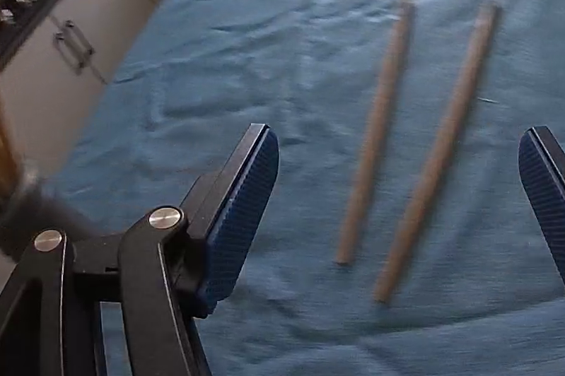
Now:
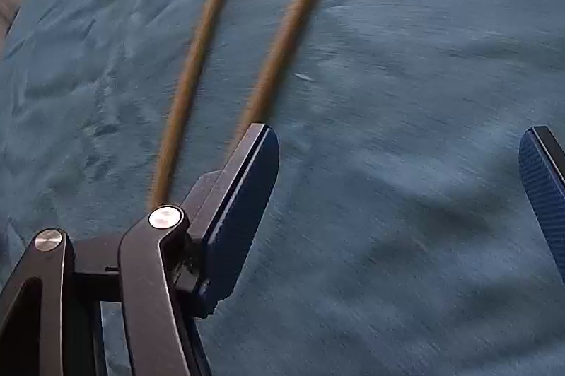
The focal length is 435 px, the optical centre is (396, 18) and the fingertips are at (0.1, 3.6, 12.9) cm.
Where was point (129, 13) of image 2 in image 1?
[297, 54]
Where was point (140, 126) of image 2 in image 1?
[331, 138]
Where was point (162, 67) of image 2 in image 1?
[349, 95]
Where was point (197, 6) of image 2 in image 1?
[376, 52]
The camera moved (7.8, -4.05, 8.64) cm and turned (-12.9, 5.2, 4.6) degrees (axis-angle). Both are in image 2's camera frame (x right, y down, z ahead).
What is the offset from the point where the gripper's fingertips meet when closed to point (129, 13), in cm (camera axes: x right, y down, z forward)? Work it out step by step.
In image 1: (297, 54)
Lens distortion: too large to triangulate
Estimated depth: about 28.2 cm
Right of the camera: about -20.0 cm
Down from the camera: about -0.3 cm
From the fingertips = (right, down, depth) - fingertips = (-20.0, -0.3, 28.2) - (0.1, 3.6, 12.9) = (-20.1, -3.9, 15.3) cm
Between the fingers? no
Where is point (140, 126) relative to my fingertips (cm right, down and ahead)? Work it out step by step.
In image 1: (331, 138)
Lens distortion: too large to triangulate
Estimated depth: about 21.0 cm
Right of the camera: about -14.5 cm
Down from the camera: about 6.2 cm
From the fingertips = (right, down, depth) - fingertips = (-14.5, 6.2, 21.0) - (0.1, 3.6, 12.9) = (-14.6, 2.6, 8.1) cm
Between the fingers? no
